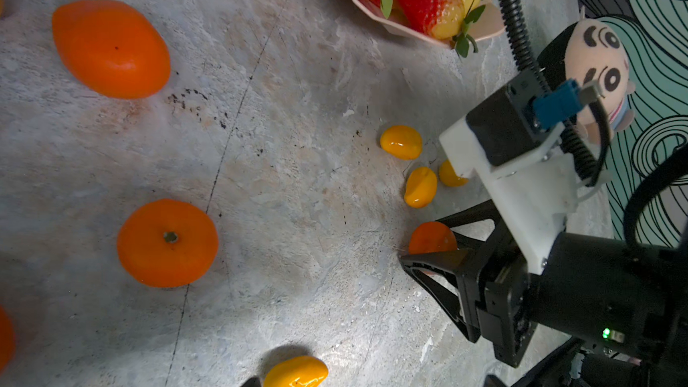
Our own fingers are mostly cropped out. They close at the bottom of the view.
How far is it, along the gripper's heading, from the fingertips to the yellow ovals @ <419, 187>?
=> Approx. 15.9 cm.
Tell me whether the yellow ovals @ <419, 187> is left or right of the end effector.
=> Confirmed: right.
